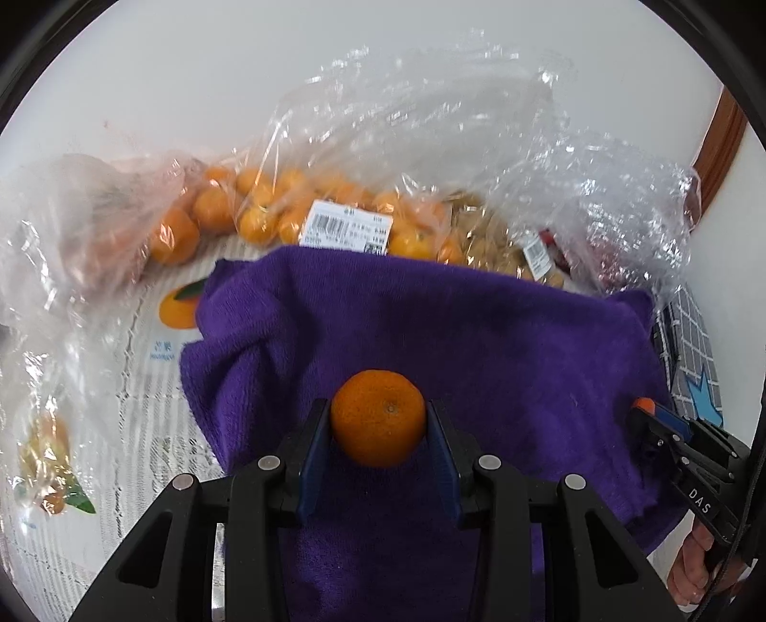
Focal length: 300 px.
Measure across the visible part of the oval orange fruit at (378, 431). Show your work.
True size ≈ 3.8 cm
Endpoints: (378, 370), (378, 467)
Size in pixels = 467 − 370 = 97 px
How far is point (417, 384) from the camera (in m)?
0.16
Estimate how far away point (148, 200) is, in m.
0.14
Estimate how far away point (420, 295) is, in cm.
17.2
